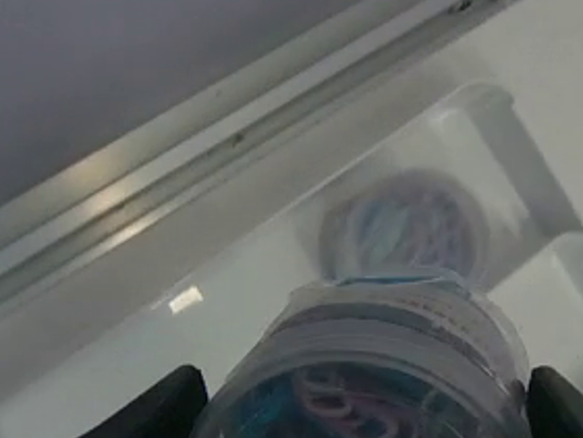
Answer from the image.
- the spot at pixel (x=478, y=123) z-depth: 37.5 cm
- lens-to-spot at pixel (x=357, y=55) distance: 39.5 cm
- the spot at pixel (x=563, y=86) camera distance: 39.3 cm
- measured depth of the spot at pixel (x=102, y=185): 36.2 cm
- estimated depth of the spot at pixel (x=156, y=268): 35.1 cm
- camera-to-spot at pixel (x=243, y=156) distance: 36.8 cm
